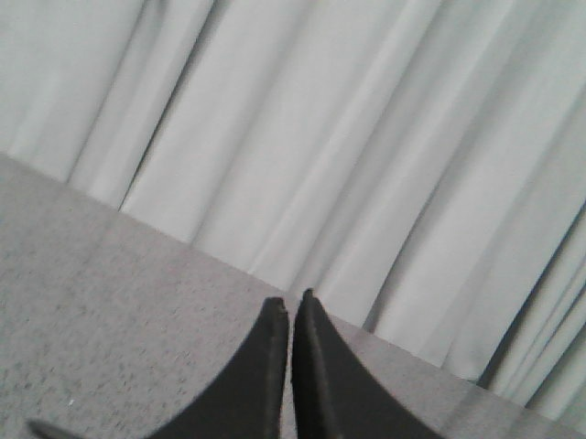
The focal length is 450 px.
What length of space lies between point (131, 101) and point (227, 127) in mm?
123

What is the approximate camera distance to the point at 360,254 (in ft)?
2.174

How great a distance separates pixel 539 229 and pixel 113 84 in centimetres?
67.1

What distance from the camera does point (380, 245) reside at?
0.668 m

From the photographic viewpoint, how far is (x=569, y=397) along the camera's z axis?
2.618ft

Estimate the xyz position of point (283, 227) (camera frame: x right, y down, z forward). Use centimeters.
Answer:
(-1.5, 3.7, 63.4)

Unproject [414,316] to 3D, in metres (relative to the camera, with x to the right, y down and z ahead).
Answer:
(0.188, 0.180, 0.707)

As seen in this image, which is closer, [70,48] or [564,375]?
[70,48]

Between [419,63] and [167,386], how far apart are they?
1.734 ft

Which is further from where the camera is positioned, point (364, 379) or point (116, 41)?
point (116, 41)

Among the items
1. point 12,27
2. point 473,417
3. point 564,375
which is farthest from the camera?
point 564,375

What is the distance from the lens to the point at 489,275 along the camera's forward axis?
75.2cm

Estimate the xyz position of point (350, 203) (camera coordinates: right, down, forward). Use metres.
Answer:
(0.084, 0.003, 0.674)

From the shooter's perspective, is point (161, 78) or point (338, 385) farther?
point (161, 78)

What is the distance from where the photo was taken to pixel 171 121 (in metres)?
0.582

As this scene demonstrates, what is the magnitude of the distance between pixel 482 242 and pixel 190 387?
493 mm

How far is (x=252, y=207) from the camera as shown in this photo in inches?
25.79

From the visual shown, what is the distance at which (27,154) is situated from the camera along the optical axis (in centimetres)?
57.1

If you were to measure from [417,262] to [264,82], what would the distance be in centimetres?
35.4

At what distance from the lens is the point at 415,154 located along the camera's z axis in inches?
24.88

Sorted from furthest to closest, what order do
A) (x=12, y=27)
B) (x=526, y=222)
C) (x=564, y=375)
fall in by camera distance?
(x=564, y=375), (x=526, y=222), (x=12, y=27)

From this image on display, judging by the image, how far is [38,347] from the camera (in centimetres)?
30.8

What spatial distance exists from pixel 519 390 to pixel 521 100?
508 millimetres
